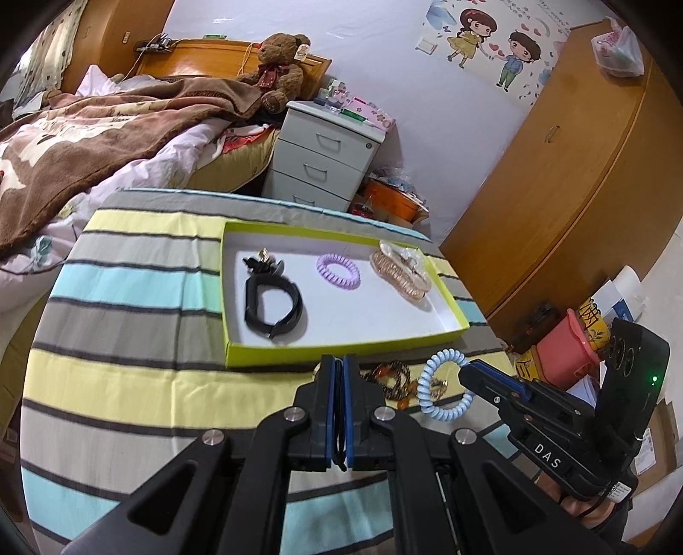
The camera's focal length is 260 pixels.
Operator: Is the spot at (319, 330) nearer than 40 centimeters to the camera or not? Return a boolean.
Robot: true
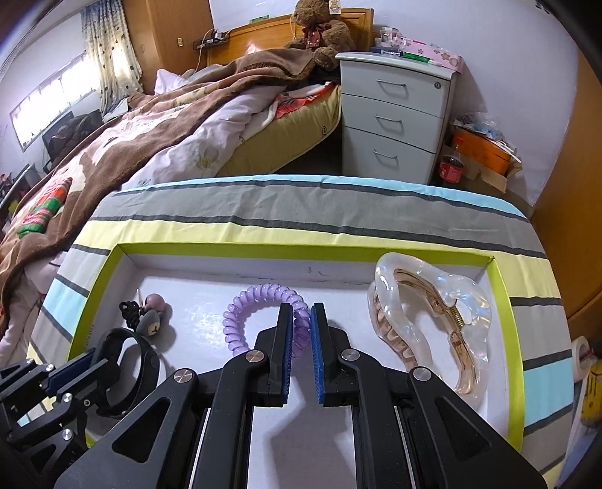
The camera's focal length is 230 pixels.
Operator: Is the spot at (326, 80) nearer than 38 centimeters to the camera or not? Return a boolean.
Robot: false
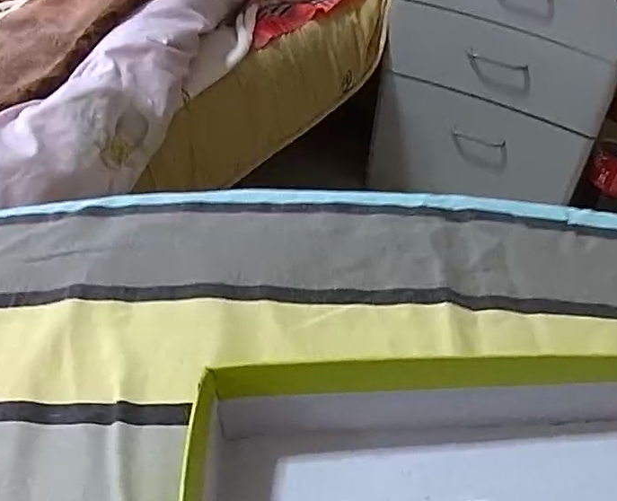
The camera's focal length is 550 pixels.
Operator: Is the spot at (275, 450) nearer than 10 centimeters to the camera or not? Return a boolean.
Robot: false
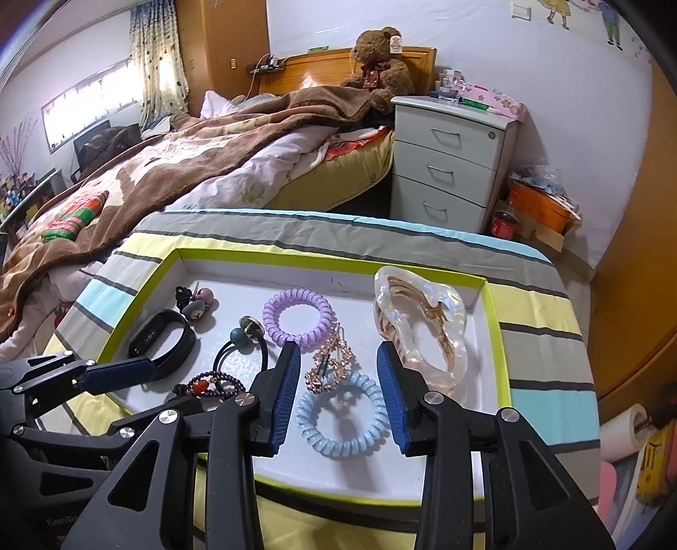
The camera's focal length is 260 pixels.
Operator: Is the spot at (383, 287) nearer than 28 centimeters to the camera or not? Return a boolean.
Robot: true
